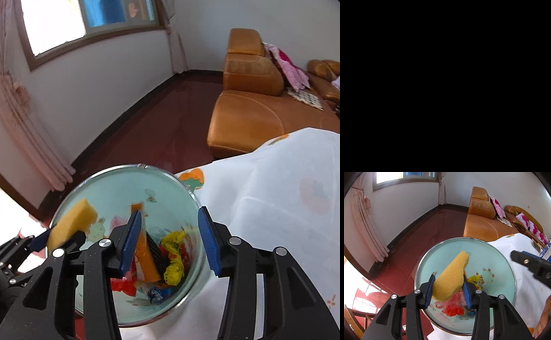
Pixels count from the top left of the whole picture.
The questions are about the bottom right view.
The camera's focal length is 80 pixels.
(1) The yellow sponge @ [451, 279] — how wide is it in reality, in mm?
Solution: 34
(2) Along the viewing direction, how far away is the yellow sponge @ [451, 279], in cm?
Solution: 10.1
